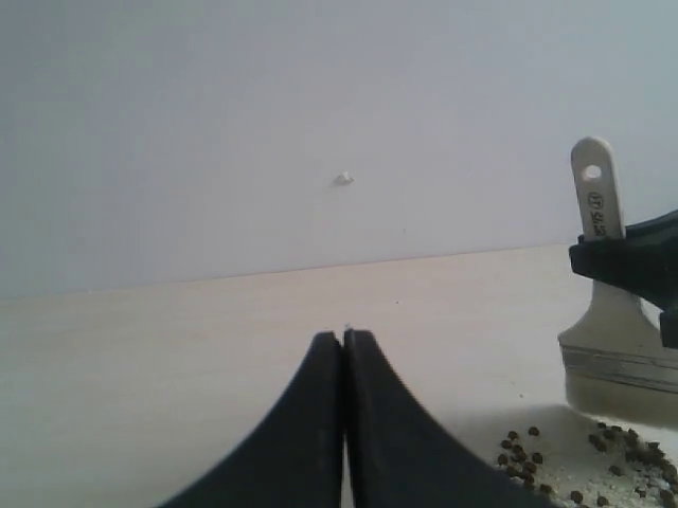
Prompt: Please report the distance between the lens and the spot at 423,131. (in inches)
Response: 25.7

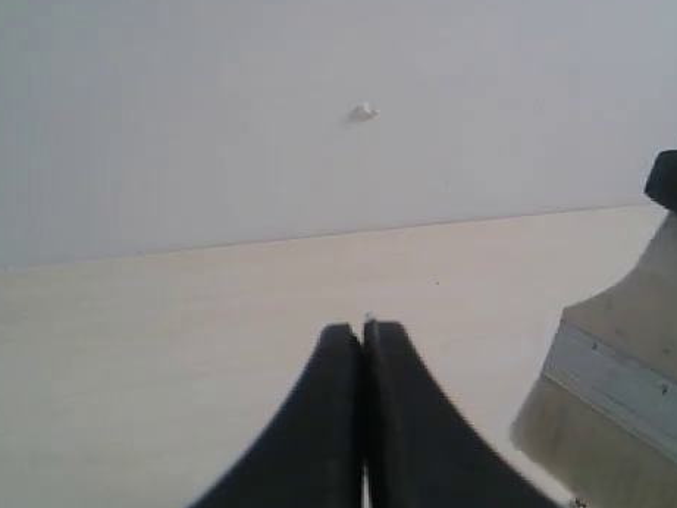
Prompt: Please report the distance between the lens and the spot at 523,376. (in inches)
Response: 19.3

